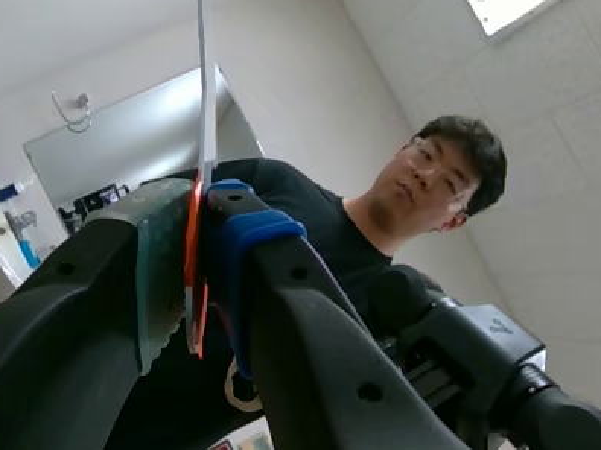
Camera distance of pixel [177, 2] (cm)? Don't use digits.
Two hundred twenty-four centimetres.

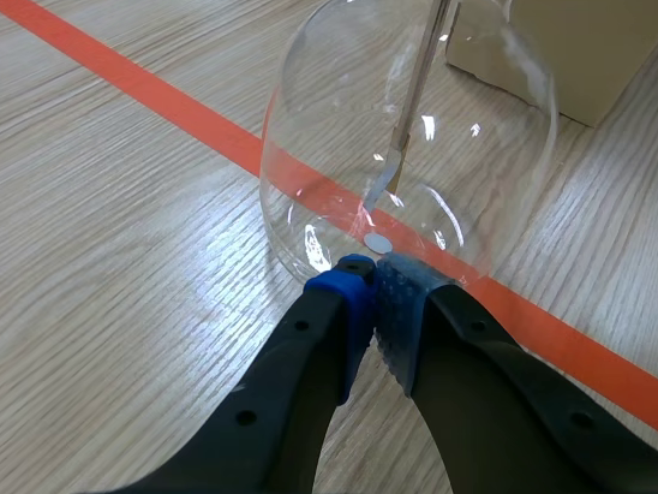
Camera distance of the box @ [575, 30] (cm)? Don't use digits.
Twenty-three centimetres.

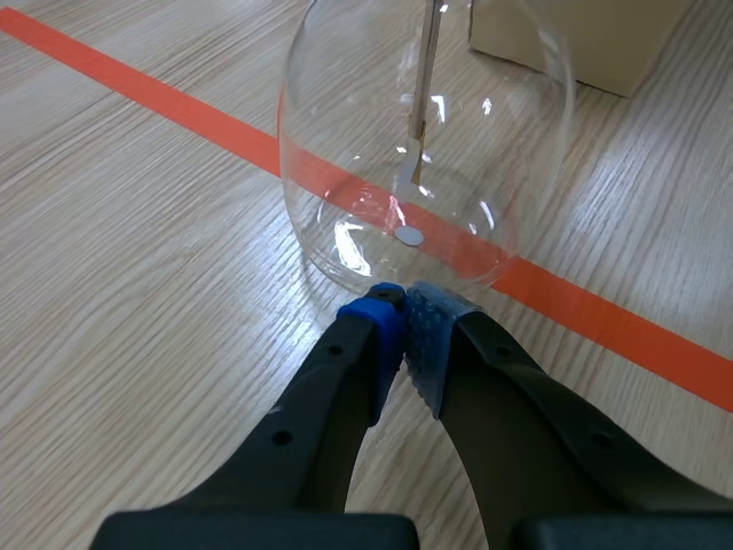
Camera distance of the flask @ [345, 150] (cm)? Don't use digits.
Twenty-two centimetres.

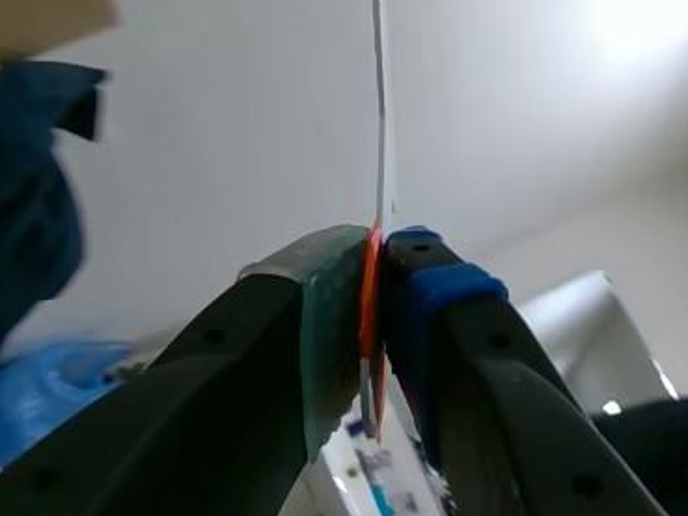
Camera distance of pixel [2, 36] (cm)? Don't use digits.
Fifty-eight centimetres.

